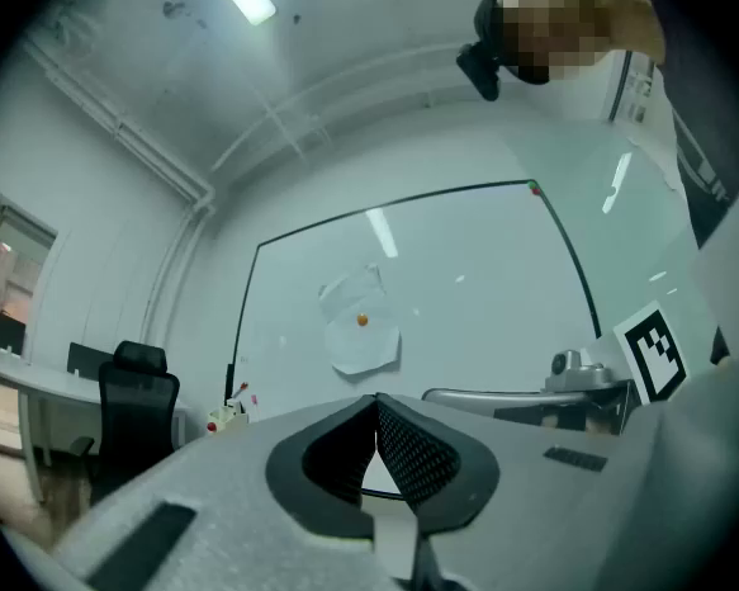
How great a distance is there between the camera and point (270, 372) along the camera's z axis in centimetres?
57.0

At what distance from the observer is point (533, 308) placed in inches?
15.25

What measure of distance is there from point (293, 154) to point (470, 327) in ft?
8.576

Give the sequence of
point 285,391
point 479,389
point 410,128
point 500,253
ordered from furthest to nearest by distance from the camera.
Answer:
point 410,128
point 285,391
point 500,253
point 479,389

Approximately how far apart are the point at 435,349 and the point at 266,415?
564 mm

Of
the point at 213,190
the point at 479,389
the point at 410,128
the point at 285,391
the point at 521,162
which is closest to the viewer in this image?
the point at 479,389

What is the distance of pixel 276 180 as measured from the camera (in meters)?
1.859

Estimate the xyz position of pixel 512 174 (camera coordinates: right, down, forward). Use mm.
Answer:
(849, -724, 875)

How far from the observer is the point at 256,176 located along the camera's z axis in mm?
2160

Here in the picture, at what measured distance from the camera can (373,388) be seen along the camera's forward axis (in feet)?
1.482

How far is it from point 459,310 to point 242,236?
2013 mm

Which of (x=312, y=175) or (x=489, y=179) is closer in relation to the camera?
(x=489, y=179)

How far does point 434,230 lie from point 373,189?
84.7 cm

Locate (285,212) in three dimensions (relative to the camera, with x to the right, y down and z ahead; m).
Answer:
(-0.715, -0.717, 1.495)

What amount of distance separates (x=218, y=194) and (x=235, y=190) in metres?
0.284

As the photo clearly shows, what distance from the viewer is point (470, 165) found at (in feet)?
3.290

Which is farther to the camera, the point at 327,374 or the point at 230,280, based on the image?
the point at 230,280

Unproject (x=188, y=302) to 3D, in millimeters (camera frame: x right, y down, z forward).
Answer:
(-1961, 64, 1608)

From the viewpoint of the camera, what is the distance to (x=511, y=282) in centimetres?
42.7

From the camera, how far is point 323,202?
1.340 m

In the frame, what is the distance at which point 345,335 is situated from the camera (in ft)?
1.727

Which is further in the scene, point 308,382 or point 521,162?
point 521,162

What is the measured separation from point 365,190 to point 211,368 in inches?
69.60
